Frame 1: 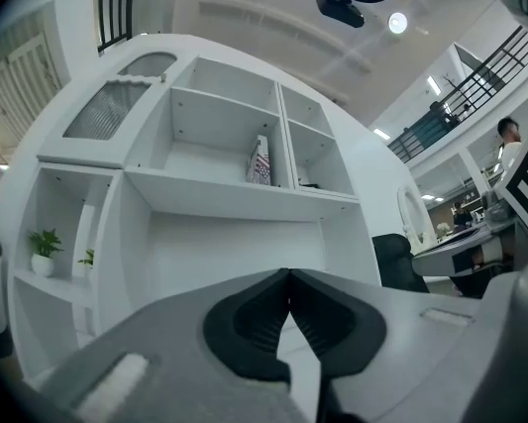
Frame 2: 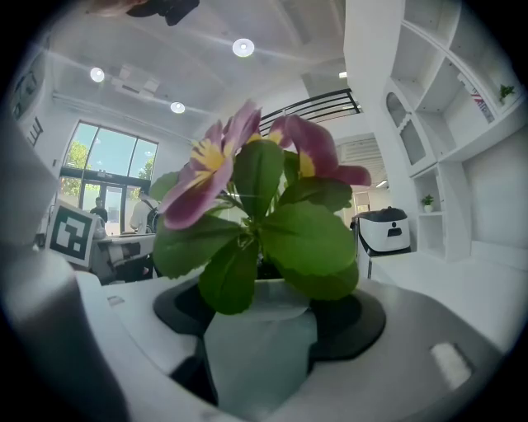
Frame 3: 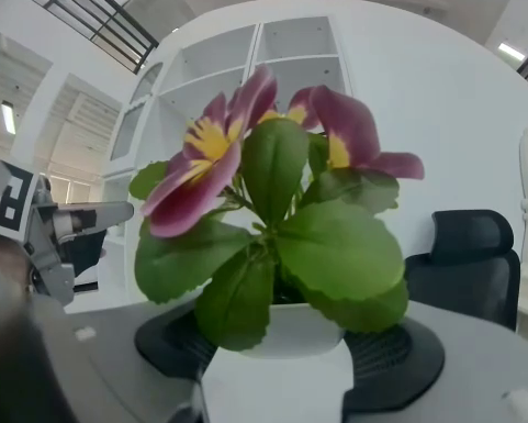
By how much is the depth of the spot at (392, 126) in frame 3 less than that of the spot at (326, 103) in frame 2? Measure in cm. 151.0 cm.
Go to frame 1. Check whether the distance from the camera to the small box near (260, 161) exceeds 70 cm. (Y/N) N.
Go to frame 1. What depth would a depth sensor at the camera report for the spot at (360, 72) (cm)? 272.1 cm.
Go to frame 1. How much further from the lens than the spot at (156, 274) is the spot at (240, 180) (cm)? 17.1 cm.
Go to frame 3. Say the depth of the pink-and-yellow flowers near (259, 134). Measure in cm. 6.5 cm.
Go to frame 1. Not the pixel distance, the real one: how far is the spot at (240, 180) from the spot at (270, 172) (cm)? 16.5 cm.
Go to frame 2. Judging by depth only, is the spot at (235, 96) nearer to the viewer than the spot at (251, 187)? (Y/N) N.
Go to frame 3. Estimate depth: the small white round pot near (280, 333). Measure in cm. 6.4 cm.
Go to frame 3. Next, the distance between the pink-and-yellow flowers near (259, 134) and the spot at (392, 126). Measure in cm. 69.1 cm.
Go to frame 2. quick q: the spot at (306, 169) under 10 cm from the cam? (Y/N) Y.
